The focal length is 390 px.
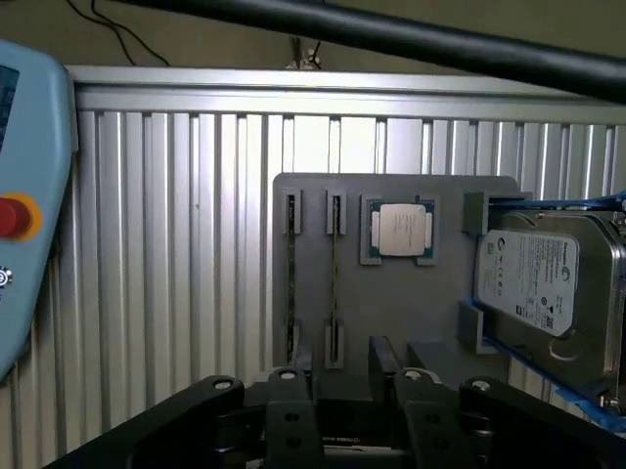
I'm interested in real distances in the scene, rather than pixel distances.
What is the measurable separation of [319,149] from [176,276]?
6.47 inches

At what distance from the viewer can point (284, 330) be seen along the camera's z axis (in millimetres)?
320

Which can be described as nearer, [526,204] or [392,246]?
[526,204]

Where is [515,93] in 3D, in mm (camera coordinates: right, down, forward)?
(173, -124, 324)

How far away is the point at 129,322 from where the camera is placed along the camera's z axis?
13.20 inches

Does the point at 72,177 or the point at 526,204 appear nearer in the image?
the point at 526,204

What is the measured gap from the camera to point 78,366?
13.32 inches

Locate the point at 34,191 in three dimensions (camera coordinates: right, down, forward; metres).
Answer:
(-0.210, -0.036, 0.288)

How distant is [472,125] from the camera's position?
33.1 cm

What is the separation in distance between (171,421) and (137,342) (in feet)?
0.933

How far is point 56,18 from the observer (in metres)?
1.089

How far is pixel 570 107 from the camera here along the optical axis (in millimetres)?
327

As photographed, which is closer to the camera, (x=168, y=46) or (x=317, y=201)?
(x=317, y=201)

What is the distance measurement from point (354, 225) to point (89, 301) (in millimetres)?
240

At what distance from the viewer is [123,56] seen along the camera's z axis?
3.591ft

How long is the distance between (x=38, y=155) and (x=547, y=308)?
0.367 metres

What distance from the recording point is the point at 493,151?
1.082ft
